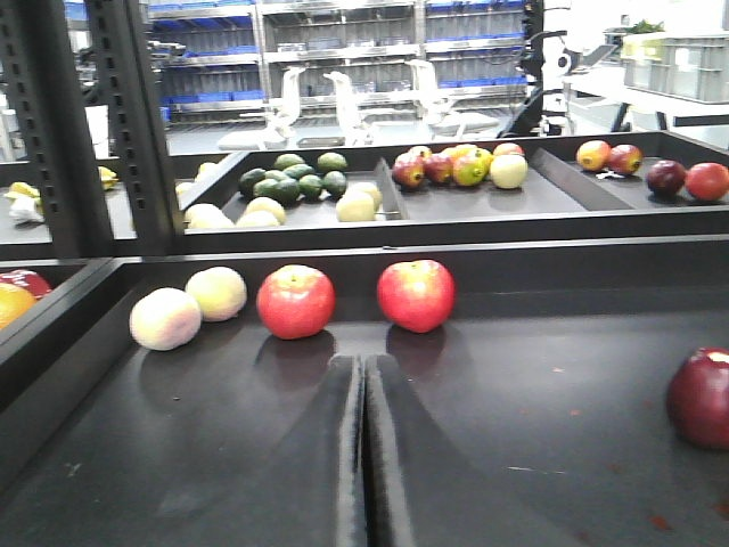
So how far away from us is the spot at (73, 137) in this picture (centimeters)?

The depth is 84 centimeters.

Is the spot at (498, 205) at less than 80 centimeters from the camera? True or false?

False

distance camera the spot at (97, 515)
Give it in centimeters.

47 centimeters from the camera.

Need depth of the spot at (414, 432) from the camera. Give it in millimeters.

Around 85 millimeters.

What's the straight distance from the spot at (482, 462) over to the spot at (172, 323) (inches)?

Approximately 16 inches.

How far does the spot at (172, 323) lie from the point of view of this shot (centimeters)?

69 centimeters, roughly.

